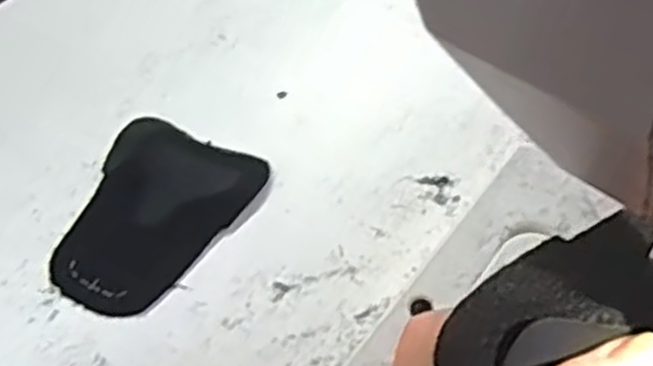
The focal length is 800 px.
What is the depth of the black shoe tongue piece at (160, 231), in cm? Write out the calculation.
Edges: (202, 141), (106, 318)
True size ≈ 12.1 cm
Apparent size = √((202 - 106)² + (318 - 141)²) = 201 px
Distance = focal length × true size / apparent size = 800 × 12.1 / 201 = 48.2 cm
